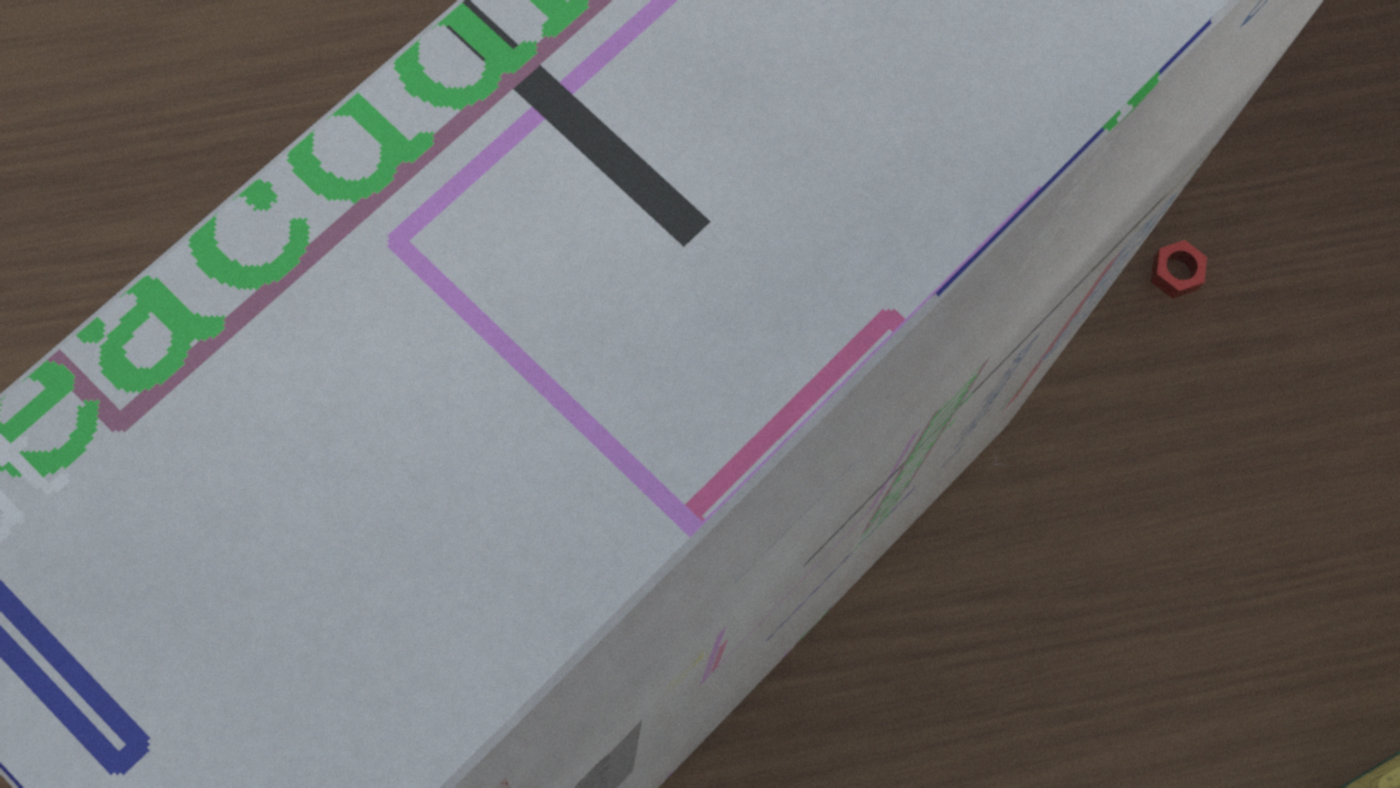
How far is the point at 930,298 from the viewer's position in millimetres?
185

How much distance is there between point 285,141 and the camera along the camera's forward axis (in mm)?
513

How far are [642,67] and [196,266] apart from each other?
0.158ft

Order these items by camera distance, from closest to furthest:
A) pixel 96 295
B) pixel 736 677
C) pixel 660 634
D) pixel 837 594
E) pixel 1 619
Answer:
pixel 1 619, pixel 660 634, pixel 736 677, pixel 837 594, pixel 96 295

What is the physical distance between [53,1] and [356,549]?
1.299ft

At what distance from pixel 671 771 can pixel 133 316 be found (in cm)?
30.0

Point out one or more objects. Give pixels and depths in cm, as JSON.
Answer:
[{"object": "nut", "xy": [1188, 259], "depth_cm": 51.3}]

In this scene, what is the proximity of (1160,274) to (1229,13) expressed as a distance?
317 mm

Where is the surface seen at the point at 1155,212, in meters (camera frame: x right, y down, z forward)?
(0.081, -0.032, 0.338)

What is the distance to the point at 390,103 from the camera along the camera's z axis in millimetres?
188

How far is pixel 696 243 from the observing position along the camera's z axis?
186mm

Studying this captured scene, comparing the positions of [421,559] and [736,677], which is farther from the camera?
[736,677]

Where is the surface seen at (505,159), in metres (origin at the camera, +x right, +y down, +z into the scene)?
(-0.019, -0.023, 0.187)

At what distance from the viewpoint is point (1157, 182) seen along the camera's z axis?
0.955 ft

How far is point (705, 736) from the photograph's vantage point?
1.522ft

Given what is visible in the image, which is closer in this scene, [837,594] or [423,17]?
[837,594]

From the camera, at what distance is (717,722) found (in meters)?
0.459

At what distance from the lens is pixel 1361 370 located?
1.674ft
